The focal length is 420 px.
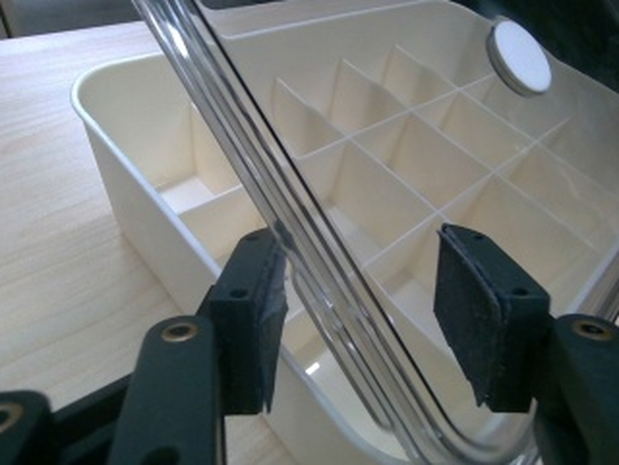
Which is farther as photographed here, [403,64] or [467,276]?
[403,64]

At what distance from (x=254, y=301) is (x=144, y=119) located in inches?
6.52

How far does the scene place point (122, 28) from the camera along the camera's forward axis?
34.2 cm

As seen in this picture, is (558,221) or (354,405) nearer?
(354,405)

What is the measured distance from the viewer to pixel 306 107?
0.240 metres

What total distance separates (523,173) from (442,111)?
0.069m

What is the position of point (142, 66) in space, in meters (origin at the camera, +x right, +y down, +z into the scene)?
(-0.075, -0.074, 0.190)

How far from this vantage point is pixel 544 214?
0.734 feet

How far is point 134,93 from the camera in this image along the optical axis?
19.5cm

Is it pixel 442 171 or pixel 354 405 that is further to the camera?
pixel 442 171

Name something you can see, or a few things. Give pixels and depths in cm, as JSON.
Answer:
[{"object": "lid", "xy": [530, 154], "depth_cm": 26.9}]

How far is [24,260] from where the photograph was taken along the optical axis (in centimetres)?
20.1

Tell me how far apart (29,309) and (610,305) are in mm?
233

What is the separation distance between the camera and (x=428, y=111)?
0.278m

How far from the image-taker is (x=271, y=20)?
40.7 centimetres

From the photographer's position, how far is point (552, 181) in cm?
26.6

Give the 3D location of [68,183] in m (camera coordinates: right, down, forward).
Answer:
(-0.133, -0.027, 0.235)

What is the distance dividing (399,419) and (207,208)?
128 millimetres
